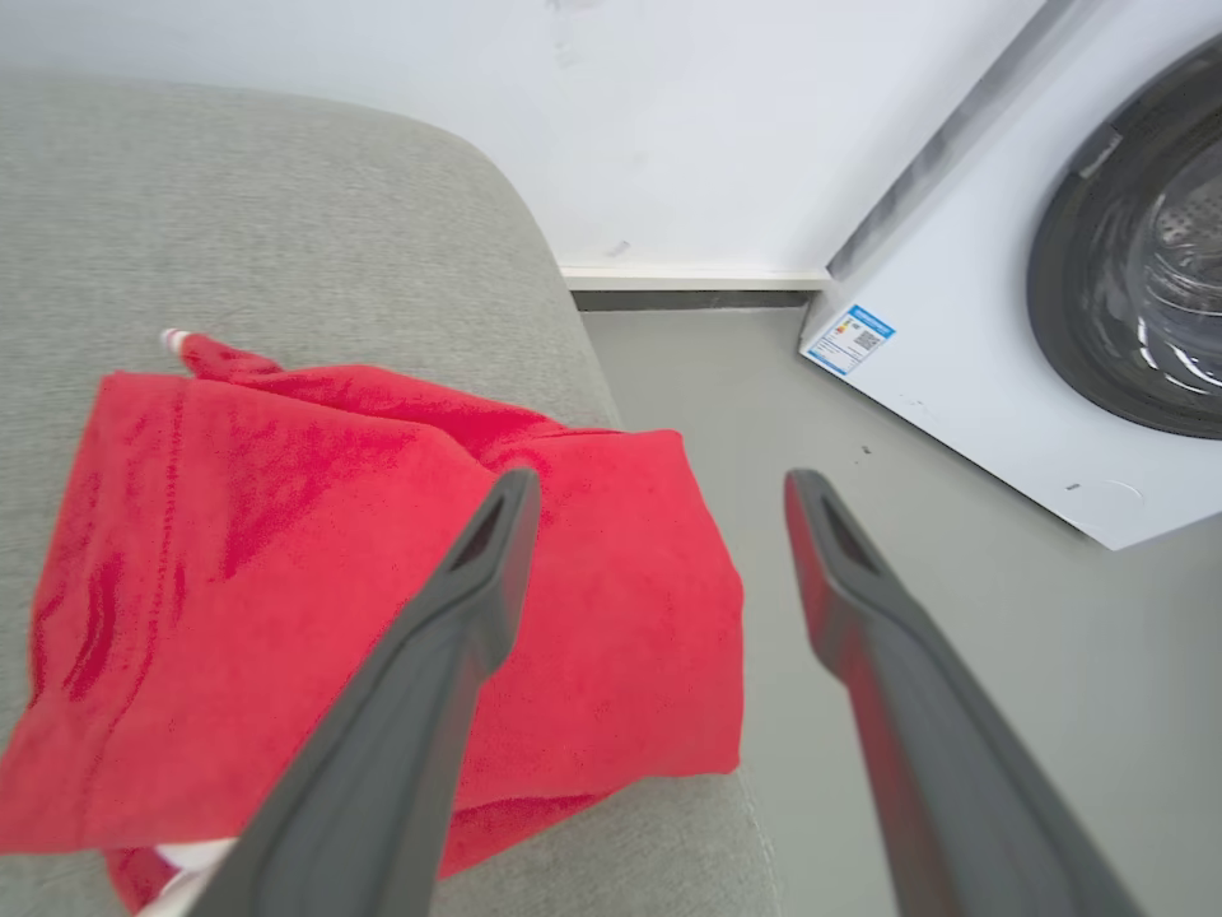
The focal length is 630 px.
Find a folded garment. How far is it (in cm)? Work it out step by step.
Pixel: (350, 599)
Edges: (36, 592), (739, 742)
Size in the image = sqrt((739 - 36)**2 + (742 - 592)**2) = 719 px
Physical size ~ 21.2 cm
Distance from the camera = focal length * physical size / size in the image = 630 * 21.2 / 719 = 18.6 cm
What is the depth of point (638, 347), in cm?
82.1
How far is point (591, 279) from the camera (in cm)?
77.5
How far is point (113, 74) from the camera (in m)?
0.412
